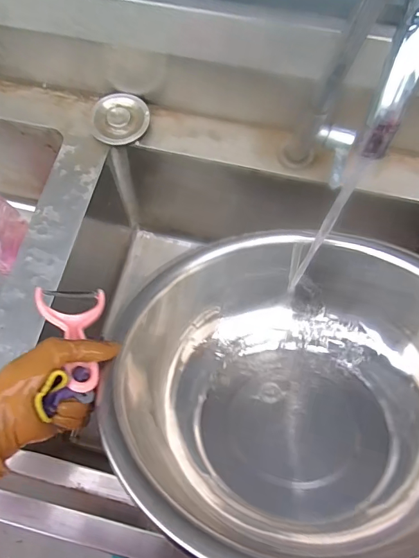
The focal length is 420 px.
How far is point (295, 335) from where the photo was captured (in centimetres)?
50.1

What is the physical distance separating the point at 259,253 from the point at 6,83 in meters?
0.454

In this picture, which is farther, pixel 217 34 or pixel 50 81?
pixel 50 81

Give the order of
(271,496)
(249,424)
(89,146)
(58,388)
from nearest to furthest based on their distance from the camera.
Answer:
(58,388) → (271,496) → (249,424) → (89,146)

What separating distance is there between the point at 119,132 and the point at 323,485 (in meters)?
0.501

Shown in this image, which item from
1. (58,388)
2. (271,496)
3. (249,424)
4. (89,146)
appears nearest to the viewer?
(58,388)

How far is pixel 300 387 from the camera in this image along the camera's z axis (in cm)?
46.8

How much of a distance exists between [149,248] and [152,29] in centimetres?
35.2

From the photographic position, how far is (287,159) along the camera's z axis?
58.2cm

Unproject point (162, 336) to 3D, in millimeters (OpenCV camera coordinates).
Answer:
(-49, 60, 421)

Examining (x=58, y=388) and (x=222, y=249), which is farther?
(x=222, y=249)

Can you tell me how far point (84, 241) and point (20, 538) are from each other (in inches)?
34.52

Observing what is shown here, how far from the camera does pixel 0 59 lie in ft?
1.979

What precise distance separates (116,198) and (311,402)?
0.428m

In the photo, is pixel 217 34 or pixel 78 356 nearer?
pixel 78 356

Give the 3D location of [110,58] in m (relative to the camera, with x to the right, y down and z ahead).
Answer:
(-0.143, -0.313, 0.621)

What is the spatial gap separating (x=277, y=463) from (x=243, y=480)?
0.039 meters

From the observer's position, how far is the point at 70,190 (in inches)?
21.94

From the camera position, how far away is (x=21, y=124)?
23.80 inches

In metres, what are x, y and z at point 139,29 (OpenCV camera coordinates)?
(-0.090, -0.315, 0.559)

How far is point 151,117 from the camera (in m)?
0.601

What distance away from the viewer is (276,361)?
19.31 inches

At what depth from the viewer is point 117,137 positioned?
0.579 meters
